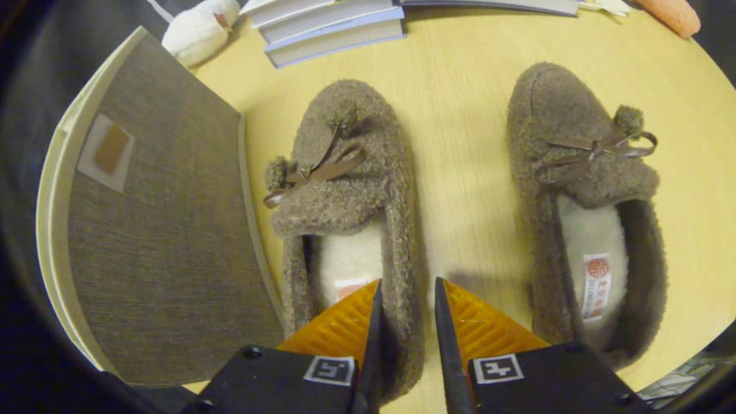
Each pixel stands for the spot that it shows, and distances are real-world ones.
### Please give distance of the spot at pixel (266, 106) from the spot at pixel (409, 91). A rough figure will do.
Approximately 17 cm

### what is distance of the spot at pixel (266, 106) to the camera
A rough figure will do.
Approximately 29 cm

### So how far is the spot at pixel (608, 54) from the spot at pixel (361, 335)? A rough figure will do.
Approximately 43 cm

